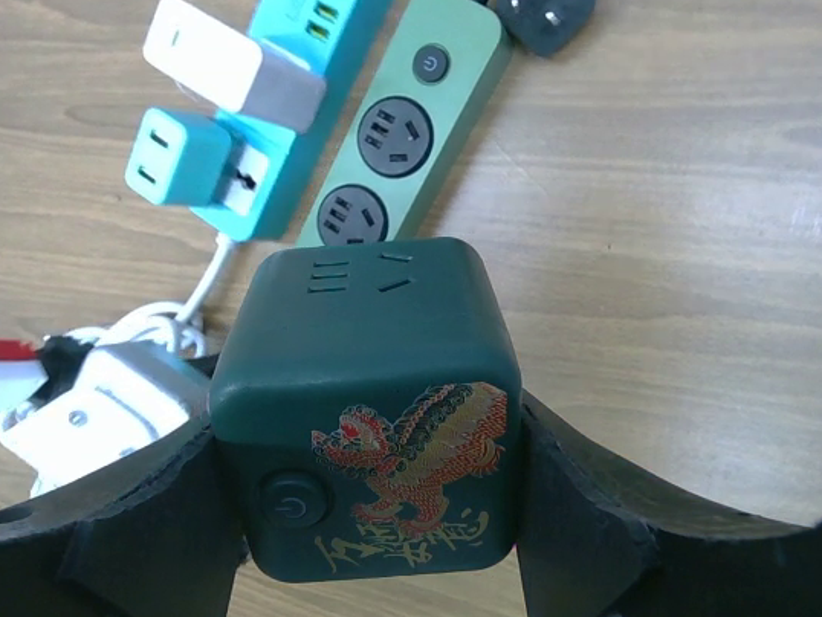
(1) If this image were projected onto a thin screen and watched from behind the screen, would the green power strip at <448, 55> appear to the right or left of the teal adapter at <234, 167>?
(A) right
(B) left
Solution: B
(2) Sharing only one half of the picture, right or left, which half would mostly leave out the white adapter at <243, 75>?
(A) right
(B) left
Solution: A
(3) If this photo were rotated 180 degrees, which would then sit nearer the bottom edge, the green power strip at <448, 55> or the teal adapter at <234, 167>?
(A) the teal adapter
(B) the green power strip
Solution: B
(4) Passing an item from the spot of the teal adapter at <234, 167> to the spot of the green power strip at <448, 55>, which image direction does it move: right or left?
(A) left
(B) right
Solution: B
(5) If a spotlight crossed the photo starting at the right edge, would it light the white adapter at <243, 75> before or after lighting the centre?
(A) before
(B) after
Solution: B
